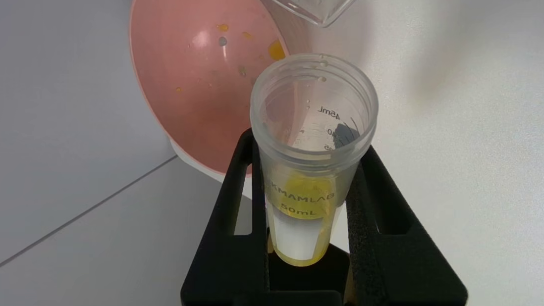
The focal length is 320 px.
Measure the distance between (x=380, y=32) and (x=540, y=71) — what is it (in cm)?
9.2

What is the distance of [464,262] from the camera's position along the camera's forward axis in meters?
0.259

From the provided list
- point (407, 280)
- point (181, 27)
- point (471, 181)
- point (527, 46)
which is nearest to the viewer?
point (407, 280)

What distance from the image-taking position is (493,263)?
0.803ft

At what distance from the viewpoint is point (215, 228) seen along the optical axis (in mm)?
82

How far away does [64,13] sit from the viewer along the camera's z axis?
251 mm

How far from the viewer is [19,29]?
0.759 feet

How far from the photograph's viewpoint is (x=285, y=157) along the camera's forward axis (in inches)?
3.62

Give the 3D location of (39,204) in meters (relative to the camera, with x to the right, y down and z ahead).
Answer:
(-0.216, 0.048, 0.297)

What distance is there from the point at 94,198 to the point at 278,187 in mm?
312

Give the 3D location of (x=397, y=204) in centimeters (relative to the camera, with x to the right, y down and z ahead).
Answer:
(3.4, 1.4, 8.5)

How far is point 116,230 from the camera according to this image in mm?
396

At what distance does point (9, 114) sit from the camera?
248 mm

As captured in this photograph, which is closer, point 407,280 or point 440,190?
point 407,280

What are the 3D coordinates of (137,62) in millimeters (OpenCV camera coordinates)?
(-104, -70, 247)

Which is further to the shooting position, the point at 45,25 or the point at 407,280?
the point at 45,25

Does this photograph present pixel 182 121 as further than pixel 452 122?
Yes

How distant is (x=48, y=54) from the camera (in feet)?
0.832

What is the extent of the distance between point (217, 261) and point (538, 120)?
8.17 inches

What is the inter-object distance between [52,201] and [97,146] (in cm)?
6.6

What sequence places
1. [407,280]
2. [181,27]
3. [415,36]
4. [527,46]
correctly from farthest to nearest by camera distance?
[181,27], [415,36], [527,46], [407,280]

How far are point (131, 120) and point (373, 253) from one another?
1.087ft

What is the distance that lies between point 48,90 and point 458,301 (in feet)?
1.019
